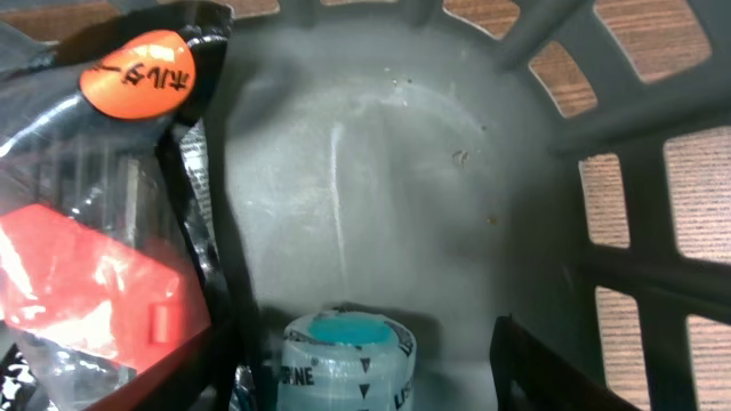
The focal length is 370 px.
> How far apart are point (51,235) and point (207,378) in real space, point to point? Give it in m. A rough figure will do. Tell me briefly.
Point (51,235) and point (207,378) sit about 0.04 m from each other.
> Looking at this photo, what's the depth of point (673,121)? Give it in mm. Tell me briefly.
Point (673,121) sits 62 mm from the camera.
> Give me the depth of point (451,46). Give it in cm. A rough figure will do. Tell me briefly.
Point (451,46) is at a depth of 10 cm.
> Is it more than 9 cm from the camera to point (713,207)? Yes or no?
yes
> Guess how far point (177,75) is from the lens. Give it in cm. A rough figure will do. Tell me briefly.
Point (177,75) lies at roughly 8 cm from the camera.
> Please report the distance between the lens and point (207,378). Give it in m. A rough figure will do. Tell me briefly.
Point (207,378) lies at roughly 0.08 m from the camera.
